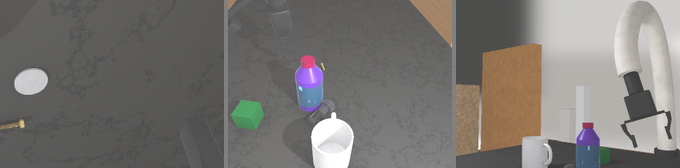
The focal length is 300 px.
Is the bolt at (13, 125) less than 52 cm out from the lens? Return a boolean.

true

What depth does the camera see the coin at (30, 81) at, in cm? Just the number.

21.9

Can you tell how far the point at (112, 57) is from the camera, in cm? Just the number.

24.0

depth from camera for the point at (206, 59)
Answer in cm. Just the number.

29.1

